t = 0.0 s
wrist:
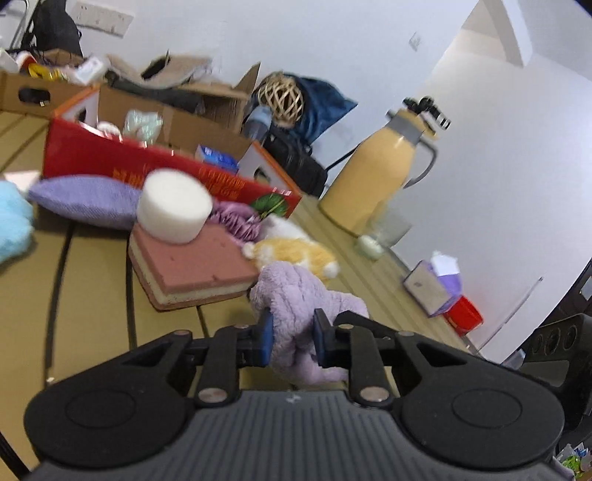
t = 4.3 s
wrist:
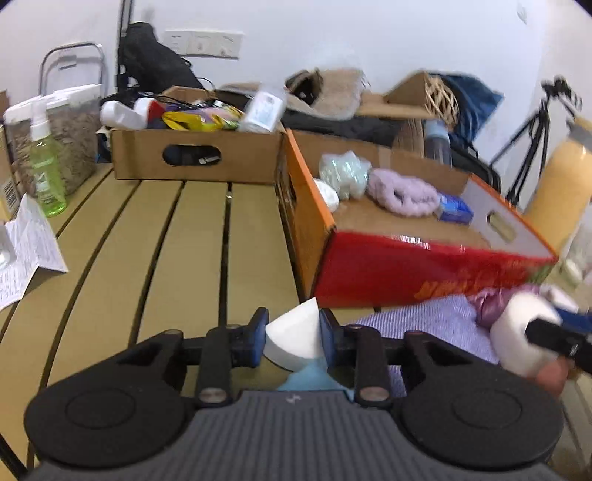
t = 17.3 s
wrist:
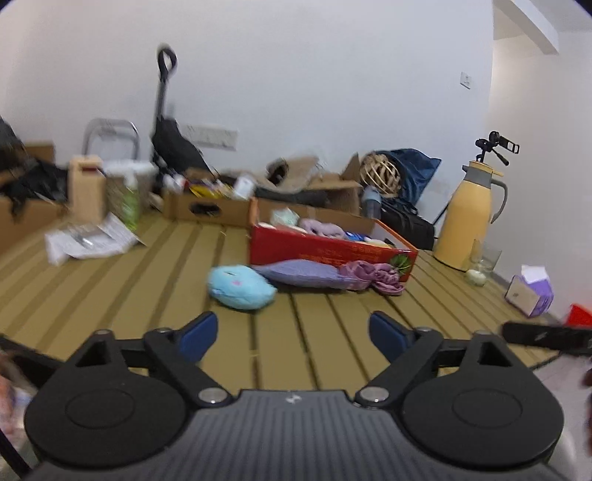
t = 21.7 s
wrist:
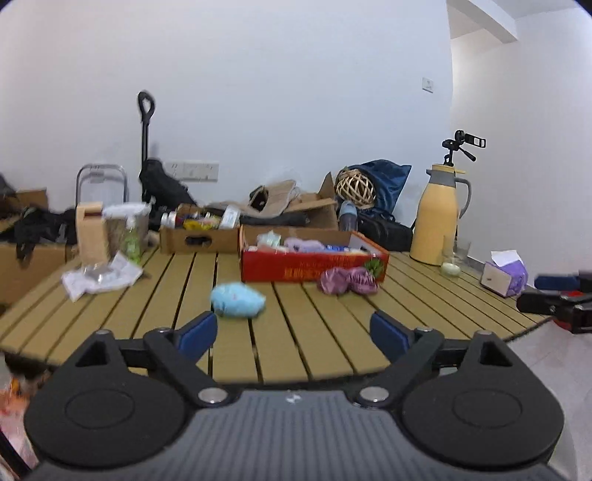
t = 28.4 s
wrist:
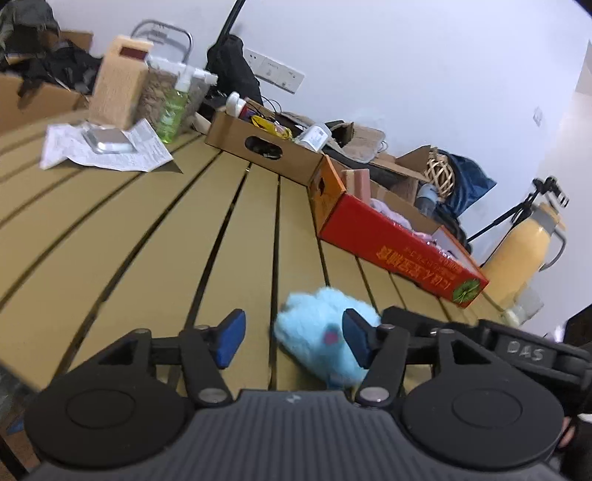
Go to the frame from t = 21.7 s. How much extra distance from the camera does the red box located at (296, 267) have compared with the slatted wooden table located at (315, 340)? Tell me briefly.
About 7.2 inches.
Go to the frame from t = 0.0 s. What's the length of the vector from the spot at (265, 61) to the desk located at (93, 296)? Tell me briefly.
Roughly 42.8 inches in a straight line.
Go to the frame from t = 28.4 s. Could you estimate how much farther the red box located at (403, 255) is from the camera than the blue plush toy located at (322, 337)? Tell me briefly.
That's about 7.9 inches.
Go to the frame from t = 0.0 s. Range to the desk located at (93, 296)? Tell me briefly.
I'd estimate 6.3 inches.
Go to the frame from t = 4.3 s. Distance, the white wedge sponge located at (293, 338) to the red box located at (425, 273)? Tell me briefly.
Just about 4.5 inches.
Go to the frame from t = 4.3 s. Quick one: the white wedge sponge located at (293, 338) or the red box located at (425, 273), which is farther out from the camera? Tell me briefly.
My answer is the red box.
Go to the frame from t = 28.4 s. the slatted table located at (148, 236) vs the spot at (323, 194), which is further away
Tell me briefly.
The spot at (323, 194) sits farther back.
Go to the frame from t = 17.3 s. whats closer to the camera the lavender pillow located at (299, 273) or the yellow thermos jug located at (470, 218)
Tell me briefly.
The lavender pillow.
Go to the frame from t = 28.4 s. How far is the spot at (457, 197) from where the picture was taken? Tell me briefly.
Roughly 39.0 inches from the viewpoint.
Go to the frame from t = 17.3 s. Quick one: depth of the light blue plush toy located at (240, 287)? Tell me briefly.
That's 13.6 inches.
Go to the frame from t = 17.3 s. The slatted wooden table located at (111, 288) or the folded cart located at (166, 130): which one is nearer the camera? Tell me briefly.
Should be the slatted wooden table.
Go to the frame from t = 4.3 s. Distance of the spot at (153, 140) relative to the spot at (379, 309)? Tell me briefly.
About 11.9 inches apart.
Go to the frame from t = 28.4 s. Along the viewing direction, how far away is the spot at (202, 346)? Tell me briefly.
Maybe 3.3 inches.
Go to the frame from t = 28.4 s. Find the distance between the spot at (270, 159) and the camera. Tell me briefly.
It's 19.7 inches away.
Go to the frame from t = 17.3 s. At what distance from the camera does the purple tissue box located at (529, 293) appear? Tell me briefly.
Close to 18.7 inches.
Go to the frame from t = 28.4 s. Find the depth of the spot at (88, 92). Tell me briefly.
Somewhere near 18.9 inches.
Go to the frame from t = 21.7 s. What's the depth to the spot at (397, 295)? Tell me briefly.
22.3 inches.
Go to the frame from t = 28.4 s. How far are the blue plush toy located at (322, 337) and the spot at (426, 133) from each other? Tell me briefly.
Close to 46.9 inches.
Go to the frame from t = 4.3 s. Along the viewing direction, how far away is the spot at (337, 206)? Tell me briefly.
Maybe 12.4 inches.
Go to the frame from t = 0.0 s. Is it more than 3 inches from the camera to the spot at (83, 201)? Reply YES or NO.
YES
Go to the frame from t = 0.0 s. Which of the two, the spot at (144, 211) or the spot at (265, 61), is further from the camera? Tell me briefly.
It's the spot at (265, 61).
